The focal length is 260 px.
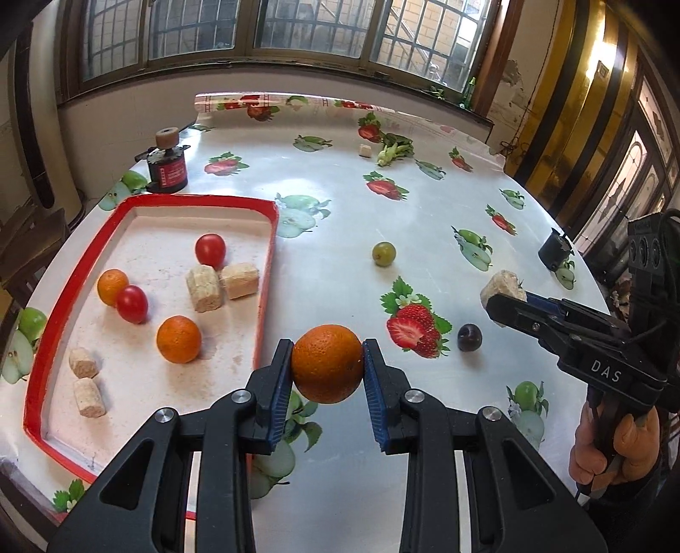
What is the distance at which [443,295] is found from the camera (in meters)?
0.276

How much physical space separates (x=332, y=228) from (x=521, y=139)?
1576 mm

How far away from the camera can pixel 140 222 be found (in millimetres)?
266

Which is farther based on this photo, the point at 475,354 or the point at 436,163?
the point at 436,163

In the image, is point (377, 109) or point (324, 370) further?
point (377, 109)

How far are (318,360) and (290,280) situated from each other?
0.157 m

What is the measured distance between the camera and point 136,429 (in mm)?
132

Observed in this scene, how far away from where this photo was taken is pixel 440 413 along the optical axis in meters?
0.069

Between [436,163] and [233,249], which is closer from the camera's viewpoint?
[233,249]

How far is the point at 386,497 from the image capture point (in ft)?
0.452

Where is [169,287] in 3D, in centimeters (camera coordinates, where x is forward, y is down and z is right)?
(21.8, 0.8, -14.9)

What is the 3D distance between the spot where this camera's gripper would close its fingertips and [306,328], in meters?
0.093

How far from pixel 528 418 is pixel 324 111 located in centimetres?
67.4

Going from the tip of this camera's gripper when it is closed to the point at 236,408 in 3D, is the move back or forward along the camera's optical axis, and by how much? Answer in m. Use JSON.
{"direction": "back", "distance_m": 0.058}

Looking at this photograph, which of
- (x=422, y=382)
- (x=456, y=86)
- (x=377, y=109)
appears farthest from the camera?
(x=456, y=86)

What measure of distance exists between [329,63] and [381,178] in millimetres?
1099

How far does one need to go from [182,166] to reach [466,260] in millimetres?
419

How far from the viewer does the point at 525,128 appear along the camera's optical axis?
1012mm

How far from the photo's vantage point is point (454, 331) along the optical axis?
0.806ft

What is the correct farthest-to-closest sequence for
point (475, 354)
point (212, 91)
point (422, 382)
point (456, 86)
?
point (456, 86) → point (212, 91) → point (475, 354) → point (422, 382)

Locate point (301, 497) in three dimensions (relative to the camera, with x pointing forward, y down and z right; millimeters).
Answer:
(132, 149, -17)

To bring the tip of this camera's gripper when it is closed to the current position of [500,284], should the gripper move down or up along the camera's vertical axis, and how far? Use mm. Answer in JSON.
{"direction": "up", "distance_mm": 31}

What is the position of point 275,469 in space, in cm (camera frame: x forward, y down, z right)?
(14.3, 13.1, -3.5)

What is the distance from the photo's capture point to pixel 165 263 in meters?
0.233

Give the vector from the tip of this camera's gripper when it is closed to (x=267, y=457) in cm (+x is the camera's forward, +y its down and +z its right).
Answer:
(1.7, 8.9, -4.1)

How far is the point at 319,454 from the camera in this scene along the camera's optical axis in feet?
0.510

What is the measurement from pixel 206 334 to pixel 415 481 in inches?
7.60
